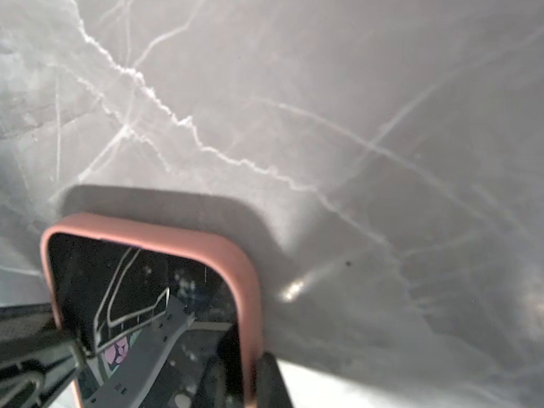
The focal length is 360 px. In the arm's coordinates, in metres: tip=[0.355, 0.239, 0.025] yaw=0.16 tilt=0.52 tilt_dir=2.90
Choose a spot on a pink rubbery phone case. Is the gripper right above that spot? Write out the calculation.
Pink rubbery phone case: pixel (146, 227)
Going straight down, the gripper lands at: (249, 344)
Error right in the picture ≈ -0.031 m
Error up in the picture ≈ 0.030 m
Picture right, in the arm's axes = (cos(yaw), sin(yaw)) = (cos(0.16), sin(0.16)) = (0.987, 0.159)
Picture up, in the arm's axes = (-sin(yaw), cos(yaw)) = (-0.159, 0.987)
Move = error right · picture right + error up · picture up = -0.031 · (0.987, 0.159) + 0.030 · (-0.159, 0.987) = (-0.035, 0.025) m
Goal = tip + move = (0.355, 0.239) + (-0.035, 0.025) = (0.320, 0.264) m
Distance to move = √((-0.035)² + 0.025²) = 0.043 m
Lined up (within 0.02 m)? 0.043 ≥ 0.02, so no
